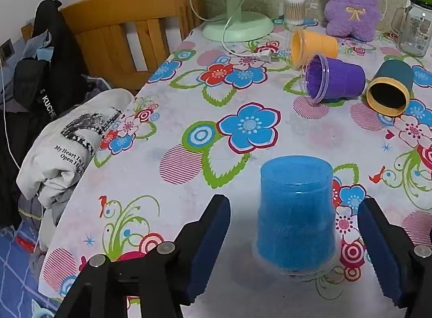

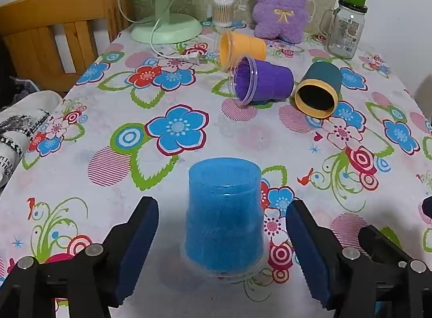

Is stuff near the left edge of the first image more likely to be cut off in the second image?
yes
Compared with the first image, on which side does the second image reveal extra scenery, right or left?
right
